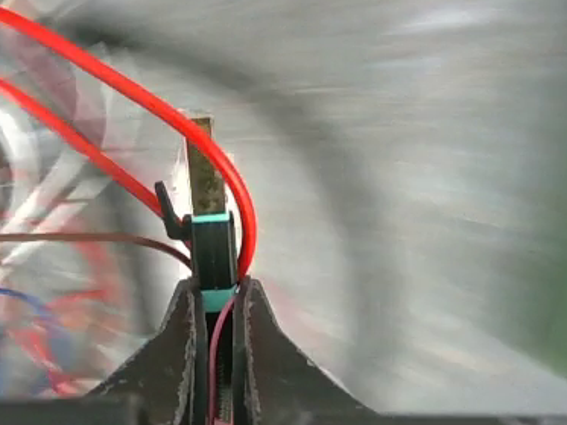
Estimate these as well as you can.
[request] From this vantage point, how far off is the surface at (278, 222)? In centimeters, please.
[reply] 23.8 centimeters
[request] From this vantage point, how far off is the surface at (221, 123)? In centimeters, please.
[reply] 22.2 centimeters
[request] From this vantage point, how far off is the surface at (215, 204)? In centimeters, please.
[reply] 12.3 centimeters
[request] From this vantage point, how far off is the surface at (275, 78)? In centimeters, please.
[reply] 22.7 centimeters
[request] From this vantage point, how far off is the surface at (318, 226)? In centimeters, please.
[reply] 24.6 centimeters
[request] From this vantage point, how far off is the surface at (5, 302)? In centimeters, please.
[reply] 20.3 centimeters
